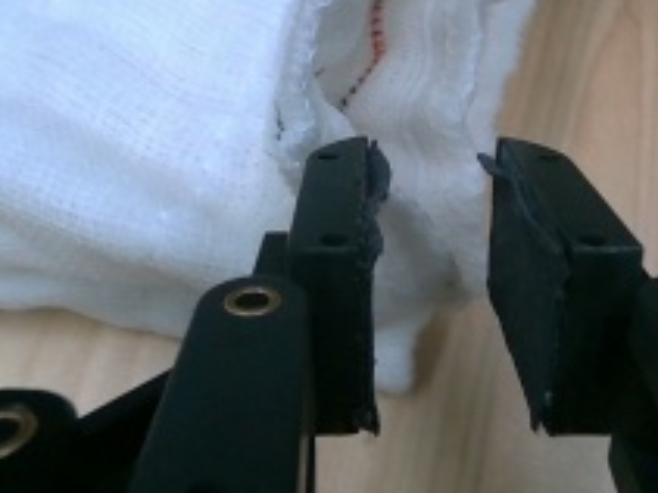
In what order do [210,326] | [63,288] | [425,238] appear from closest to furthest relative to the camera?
[210,326] → [425,238] → [63,288]

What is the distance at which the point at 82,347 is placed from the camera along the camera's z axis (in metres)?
0.143

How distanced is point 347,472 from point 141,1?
10.2 centimetres

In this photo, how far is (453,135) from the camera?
0.101m

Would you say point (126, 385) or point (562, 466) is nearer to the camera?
point (562, 466)

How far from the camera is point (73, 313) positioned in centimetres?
14.6

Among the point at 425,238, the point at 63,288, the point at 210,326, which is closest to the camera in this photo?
the point at 210,326

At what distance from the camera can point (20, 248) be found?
0.125 metres

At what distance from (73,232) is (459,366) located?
0.239ft

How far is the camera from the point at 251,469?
5.5 centimetres

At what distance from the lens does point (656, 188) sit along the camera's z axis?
0.135m

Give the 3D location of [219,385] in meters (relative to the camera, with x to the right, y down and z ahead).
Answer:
(-0.010, 0.013, 0.064)

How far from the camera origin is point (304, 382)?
64mm

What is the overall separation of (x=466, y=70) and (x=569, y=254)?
1.60 inches

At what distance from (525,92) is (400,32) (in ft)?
0.178

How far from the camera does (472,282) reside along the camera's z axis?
0.348 feet

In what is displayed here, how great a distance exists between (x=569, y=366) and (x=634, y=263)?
0.015 meters

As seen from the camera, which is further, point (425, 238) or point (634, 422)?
point (425, 238)

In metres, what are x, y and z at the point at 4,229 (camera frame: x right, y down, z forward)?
(-0.057, -0.003, 0.125)

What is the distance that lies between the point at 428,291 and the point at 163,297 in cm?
5.2

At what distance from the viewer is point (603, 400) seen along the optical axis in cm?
8.1

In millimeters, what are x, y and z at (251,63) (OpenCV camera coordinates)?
(-15, -37, 136)

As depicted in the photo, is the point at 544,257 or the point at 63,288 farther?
the point at 63,288
